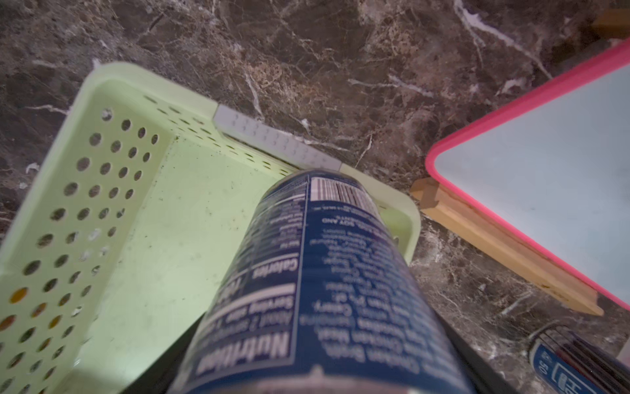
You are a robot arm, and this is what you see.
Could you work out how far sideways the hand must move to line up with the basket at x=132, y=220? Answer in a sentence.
To line the gripper up with the basket at x=132, y=220, it needs to move 15.2 cm to the left.
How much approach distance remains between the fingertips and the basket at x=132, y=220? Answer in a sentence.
To be level with the basket at x=132, y=220, the gripper must still advance 9.3 cm.
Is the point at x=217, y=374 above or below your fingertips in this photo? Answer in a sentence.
In the photo, the point at x=217, y=374 is below the fingertips.
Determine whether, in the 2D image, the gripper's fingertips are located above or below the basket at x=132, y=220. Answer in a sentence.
The gripper's fingertips appear below the basket at x=132, y=220 in the 2D image.
